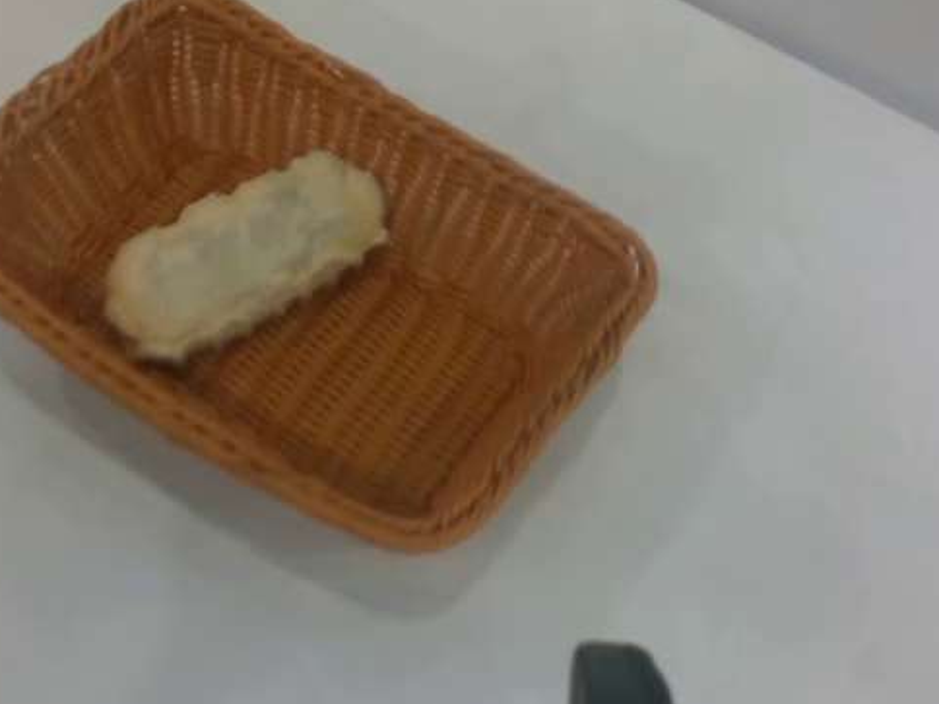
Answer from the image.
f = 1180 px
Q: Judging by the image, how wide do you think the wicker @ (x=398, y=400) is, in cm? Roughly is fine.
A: About 29 cm.
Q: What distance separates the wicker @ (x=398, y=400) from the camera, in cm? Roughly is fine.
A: Close to 58 cm.
